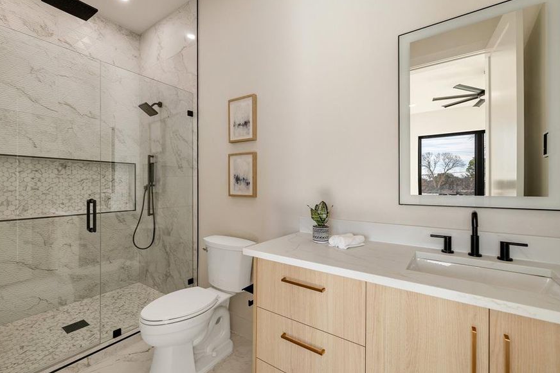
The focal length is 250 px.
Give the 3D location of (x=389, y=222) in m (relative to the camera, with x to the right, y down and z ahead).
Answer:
(0.60, 0.20, 1.37)

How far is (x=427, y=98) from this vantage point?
4.16 ft

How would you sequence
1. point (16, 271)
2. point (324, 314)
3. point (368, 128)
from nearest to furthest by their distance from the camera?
1. point (324, 314)
2. point (368, 128)
3. point (16, 271)

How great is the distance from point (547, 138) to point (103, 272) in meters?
2.87

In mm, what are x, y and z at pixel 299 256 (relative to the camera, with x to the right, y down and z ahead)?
(88, 309, 1106)

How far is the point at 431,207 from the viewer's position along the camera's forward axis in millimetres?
1264

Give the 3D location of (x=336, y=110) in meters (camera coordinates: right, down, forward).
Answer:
(0.35, -0.46, 1.54)

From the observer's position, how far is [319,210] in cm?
142

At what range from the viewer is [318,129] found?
63.2 inches

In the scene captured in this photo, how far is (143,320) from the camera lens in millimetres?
1354

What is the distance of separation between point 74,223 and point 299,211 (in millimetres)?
1693

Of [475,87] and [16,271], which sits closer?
[475,87]

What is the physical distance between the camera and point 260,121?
6.16ft

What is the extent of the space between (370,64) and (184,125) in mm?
1700

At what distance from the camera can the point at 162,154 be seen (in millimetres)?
2337

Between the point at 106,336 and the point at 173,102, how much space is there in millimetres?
1954

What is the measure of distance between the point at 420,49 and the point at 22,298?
2.90m

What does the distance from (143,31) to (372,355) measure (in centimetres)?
364

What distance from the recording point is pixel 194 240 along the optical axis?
2372 mm

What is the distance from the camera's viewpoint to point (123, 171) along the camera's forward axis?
6.91ft

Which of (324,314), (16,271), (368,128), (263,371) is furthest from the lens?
(16,271)

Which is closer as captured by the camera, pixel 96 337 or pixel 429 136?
pixel 429 136

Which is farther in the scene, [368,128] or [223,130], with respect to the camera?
[223,130]
